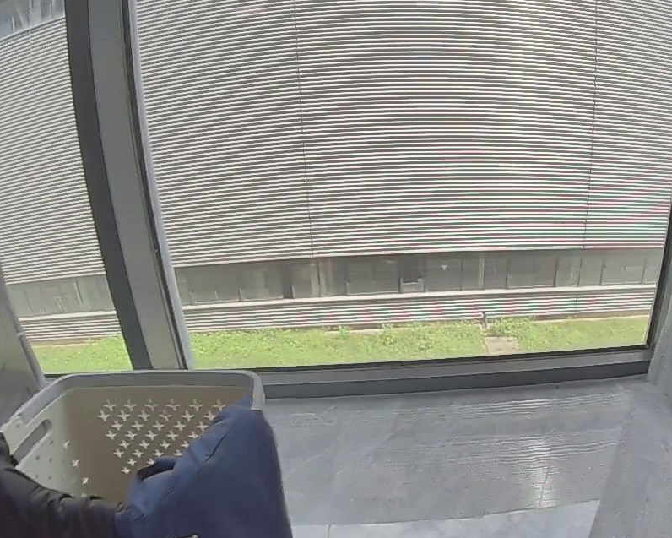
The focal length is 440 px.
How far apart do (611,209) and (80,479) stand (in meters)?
1.366

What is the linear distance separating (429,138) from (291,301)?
1.828ft

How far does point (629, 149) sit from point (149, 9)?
4.174 feet

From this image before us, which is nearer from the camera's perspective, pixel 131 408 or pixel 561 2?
pixel 131 408

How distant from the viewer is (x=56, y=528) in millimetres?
418

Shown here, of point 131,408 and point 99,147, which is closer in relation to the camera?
point 131,408

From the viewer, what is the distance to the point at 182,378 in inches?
25.76

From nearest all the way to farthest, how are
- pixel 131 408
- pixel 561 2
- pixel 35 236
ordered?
pixel 131 408 < pixel 561 2 < pixel 35 236

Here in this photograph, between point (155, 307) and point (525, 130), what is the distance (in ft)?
3.461

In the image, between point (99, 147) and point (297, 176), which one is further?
point (297, 176)

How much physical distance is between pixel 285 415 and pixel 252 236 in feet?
1.550

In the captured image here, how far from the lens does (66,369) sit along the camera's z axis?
4.258 ft

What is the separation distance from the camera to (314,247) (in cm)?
115.1

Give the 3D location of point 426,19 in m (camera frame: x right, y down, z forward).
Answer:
(0.199, -0.592, 0.961)

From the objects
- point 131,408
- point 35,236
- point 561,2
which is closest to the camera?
point 131,408

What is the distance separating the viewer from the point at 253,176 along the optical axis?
1102mm

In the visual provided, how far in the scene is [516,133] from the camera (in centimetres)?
102.7

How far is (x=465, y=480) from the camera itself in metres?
0.817

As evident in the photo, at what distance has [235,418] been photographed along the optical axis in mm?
466

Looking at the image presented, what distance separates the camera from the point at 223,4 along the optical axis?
38.39 inches

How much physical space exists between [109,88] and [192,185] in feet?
1.022

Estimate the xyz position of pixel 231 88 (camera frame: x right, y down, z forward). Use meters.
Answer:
(-0.256, -0.438, 1.037)

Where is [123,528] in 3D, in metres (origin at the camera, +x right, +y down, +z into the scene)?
(-0.240, 0.274, 0.410)
